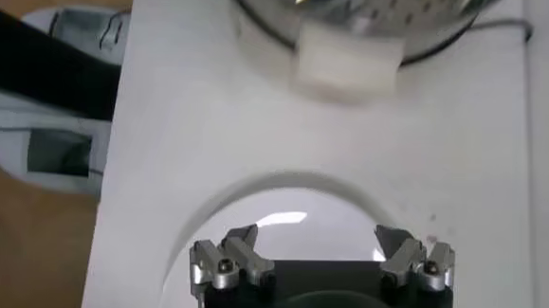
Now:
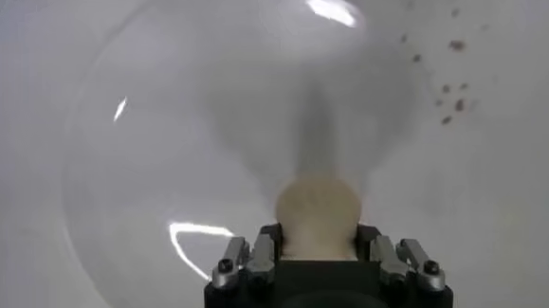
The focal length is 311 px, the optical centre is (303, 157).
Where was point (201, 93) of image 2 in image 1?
[262, 244]
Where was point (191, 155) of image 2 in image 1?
hidden
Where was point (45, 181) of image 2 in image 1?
[143, 290]
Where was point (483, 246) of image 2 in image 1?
out of view
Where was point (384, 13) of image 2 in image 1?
[391, 206]
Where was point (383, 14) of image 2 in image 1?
[390, 206]
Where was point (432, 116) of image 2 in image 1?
hidden
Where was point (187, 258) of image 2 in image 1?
out of view
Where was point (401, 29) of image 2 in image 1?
[401, 218]
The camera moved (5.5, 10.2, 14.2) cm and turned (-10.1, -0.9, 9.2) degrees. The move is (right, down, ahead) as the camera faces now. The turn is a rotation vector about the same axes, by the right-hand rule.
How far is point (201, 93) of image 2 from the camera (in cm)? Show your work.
In image 1: (262, 244)
Lens distortion: small
Corrected for the turn = (262, 244) rotated by (10.1, 0.9, -9.2) degrees = (278, 192)
Parallax in y = 192 - 93 = 99 px
Pixels from centre = 192 - 157 = 35 px
Depth = (focal length * move down - pixels from centre * move ahead) / parallax = (311 * 10.2 - 35 * 14.2) / 99 = (3172.2 - 497) / 99 = 2675.2 / 99 = 27.0 cm
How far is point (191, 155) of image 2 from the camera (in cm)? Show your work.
In image 1: hidden, so can't triangulate
Depth ~ 27.0 cm
